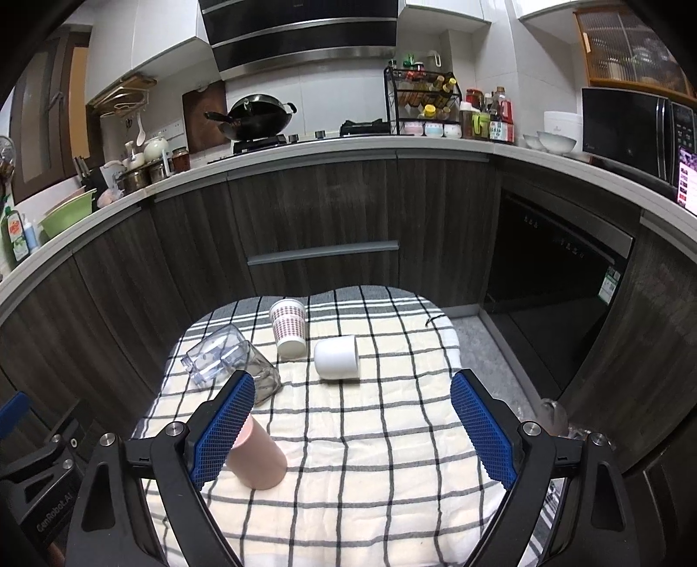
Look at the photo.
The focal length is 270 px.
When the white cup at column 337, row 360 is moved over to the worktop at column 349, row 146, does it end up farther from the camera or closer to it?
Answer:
farther
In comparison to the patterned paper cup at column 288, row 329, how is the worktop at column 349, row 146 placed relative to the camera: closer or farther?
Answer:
farther
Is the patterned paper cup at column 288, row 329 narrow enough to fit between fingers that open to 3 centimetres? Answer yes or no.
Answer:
no
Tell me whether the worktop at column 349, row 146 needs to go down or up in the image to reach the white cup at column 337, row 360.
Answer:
down
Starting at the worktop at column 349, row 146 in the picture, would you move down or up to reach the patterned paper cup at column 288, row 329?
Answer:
down
